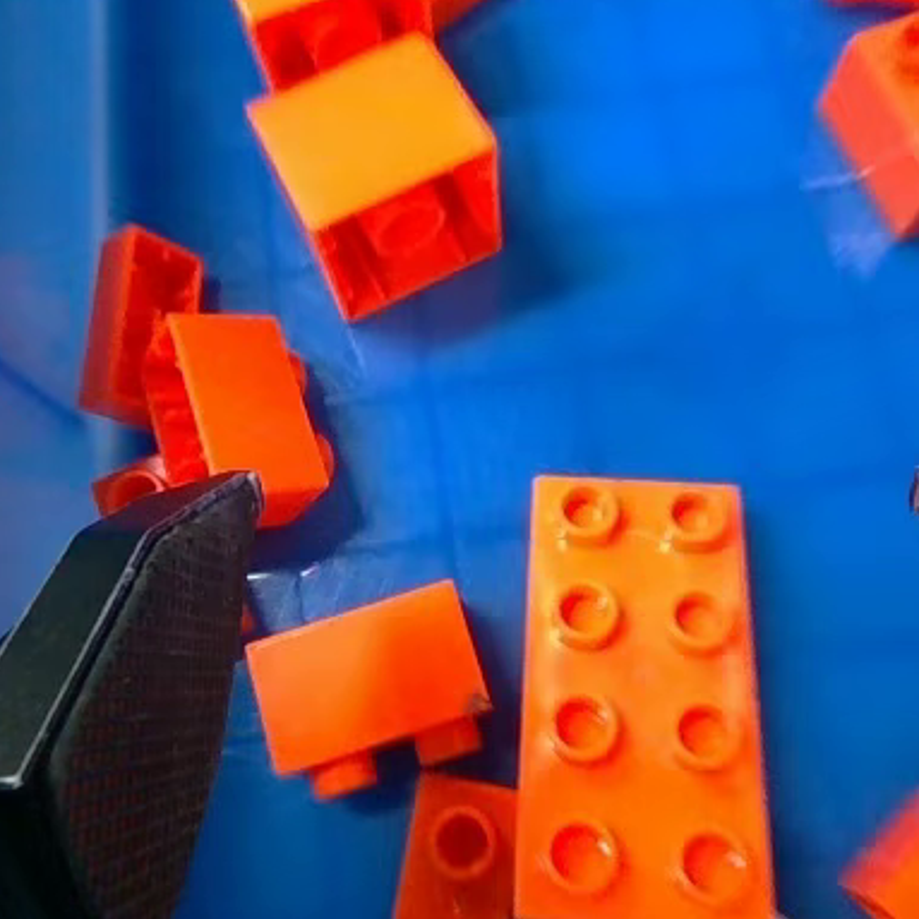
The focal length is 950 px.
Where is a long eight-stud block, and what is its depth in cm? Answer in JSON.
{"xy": [639, 699], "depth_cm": 11.8}
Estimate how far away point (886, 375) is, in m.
0.15
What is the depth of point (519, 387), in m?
0.15
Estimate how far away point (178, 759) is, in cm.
7.7
